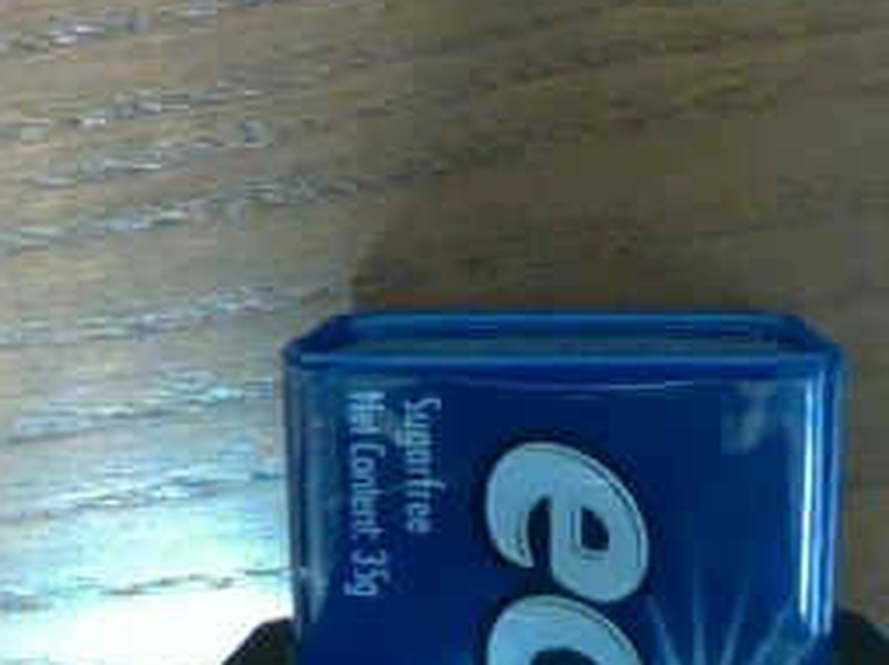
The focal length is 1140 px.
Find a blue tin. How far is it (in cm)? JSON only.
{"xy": [565, 470], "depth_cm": 7.5}
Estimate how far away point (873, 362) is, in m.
0.097
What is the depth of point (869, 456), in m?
0.098
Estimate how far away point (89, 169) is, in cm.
9.7
